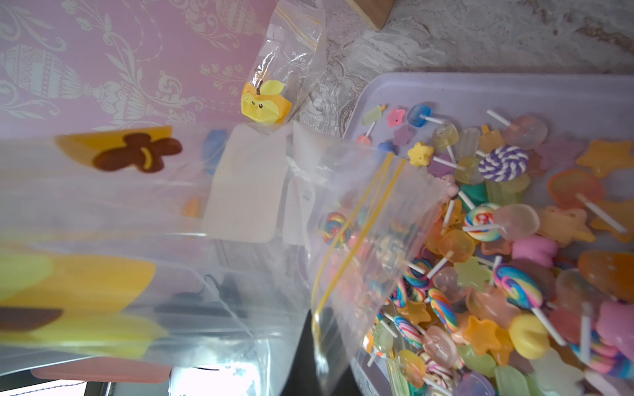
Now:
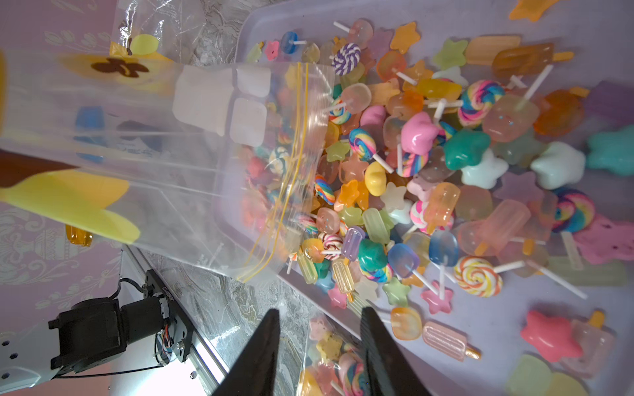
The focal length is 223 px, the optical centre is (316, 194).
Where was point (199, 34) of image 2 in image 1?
[317, 80]
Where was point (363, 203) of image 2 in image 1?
[501, 357]
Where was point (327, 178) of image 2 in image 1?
[449, 296]
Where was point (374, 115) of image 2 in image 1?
[540, 252]
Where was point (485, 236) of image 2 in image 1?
out of view
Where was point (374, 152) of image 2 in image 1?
[536, 306]
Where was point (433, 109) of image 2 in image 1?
out of view
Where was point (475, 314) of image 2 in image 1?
out of view
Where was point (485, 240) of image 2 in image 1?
out of view
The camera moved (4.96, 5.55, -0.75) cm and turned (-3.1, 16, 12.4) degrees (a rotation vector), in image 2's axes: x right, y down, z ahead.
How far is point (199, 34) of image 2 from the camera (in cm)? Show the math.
In image 1: (317, 80)
Lens distortion: small, but non-square pixels can throw off triangulation
Depth by eye ~ 37.4 cm
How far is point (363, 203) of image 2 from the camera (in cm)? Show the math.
In image 1: (501, 357)
Lens distortion: small, but non-square pixels can throw off triangulation
Depth by eye ~ 17.4 cm
